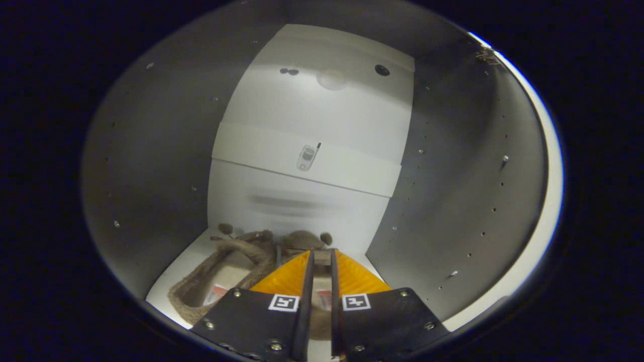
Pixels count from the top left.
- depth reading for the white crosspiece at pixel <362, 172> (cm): 29
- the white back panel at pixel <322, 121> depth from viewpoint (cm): 26
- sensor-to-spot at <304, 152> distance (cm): 26
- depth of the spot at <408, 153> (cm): 27
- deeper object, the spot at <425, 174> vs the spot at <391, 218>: spot at <391, 218>
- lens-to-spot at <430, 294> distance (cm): 13
